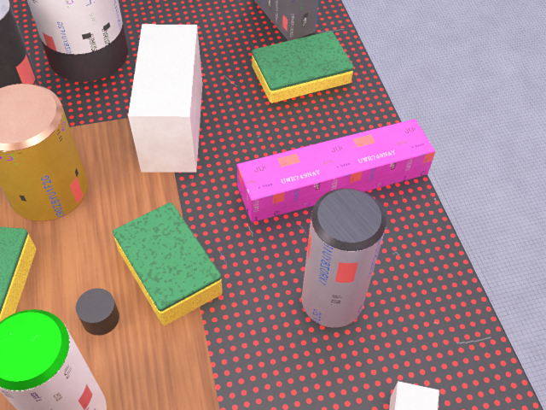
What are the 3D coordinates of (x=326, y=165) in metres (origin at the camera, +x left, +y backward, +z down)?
(-0.049, -0.620, -0.037)

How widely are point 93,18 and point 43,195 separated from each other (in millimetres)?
195

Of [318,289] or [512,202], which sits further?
[512,202]

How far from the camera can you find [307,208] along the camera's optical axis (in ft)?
2.09

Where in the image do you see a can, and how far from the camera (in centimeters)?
(38,155), 54.8 centimeters

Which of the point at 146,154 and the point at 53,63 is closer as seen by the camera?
the point at 146,154

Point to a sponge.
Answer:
[302,66]

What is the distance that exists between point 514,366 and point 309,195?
228mm

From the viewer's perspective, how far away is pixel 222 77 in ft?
2.41

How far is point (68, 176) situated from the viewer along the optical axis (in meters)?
0.59

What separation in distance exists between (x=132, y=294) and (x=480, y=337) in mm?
299

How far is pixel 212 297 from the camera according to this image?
57.5 centimetres

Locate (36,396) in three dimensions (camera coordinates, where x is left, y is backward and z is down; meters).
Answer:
(0.145, -0.411, 0.118)

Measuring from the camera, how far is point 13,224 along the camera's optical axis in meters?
0.62

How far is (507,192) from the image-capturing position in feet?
4.65

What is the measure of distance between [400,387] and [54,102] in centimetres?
35.9

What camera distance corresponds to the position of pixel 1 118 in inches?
21.54

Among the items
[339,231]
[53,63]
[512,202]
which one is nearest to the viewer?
[339,231]

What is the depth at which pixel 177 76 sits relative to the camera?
0.62 metres
